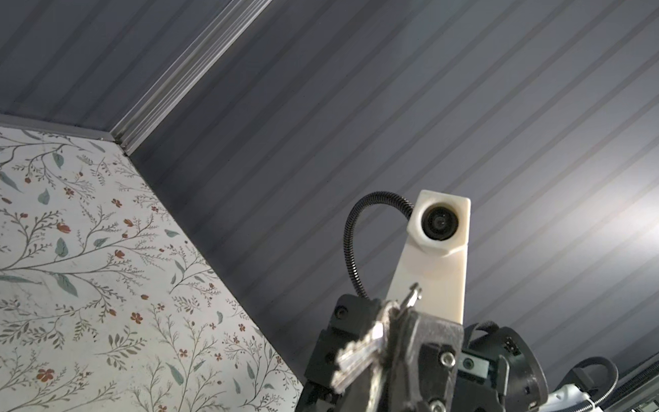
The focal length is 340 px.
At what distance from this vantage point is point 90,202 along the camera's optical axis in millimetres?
568

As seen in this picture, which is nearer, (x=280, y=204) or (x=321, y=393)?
(x=321, y=393)

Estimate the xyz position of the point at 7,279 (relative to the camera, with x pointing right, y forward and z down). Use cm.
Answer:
(-34.7, 40.4, 7.6)

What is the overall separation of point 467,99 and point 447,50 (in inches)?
3.61

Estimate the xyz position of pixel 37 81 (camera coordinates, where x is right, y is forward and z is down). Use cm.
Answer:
(-43.9, 57.8, -17.5)

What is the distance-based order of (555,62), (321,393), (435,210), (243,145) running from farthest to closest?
1. (243,145)
2. (555,62)
3. (435,210)
4. (321,393)

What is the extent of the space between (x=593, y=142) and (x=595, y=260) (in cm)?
20.6

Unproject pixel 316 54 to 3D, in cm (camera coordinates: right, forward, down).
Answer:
(-2.0, 69.0, -27.6)

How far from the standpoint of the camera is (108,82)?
2.184ft

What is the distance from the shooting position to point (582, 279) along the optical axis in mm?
595

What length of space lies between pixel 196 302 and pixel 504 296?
0.572 m

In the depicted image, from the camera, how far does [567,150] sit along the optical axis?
591 mm

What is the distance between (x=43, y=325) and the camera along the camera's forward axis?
39.7 cm

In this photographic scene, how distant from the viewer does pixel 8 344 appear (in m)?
0.363

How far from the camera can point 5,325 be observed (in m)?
0.372

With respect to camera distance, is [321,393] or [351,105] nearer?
[321,393]

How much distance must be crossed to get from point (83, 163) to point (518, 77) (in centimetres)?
76.9

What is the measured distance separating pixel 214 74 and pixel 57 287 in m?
0.465

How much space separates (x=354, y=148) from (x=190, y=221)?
1.262 feet

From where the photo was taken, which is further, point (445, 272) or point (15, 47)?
point (15, 47)

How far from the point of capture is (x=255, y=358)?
615 mm

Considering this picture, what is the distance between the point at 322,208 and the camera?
70.3cm

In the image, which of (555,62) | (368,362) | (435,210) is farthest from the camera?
(555,62)
